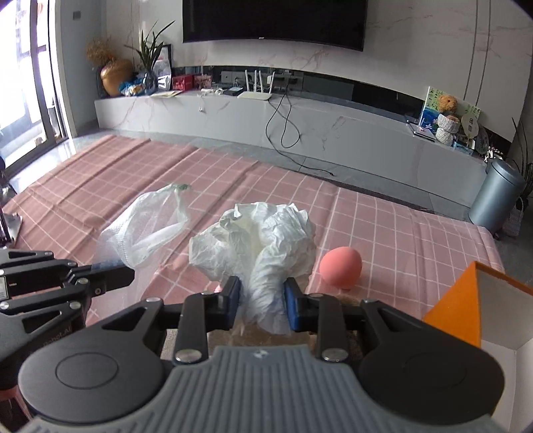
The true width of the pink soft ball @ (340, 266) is 52 mm.
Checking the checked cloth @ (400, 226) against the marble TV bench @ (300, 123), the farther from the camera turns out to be the marble TV bench.
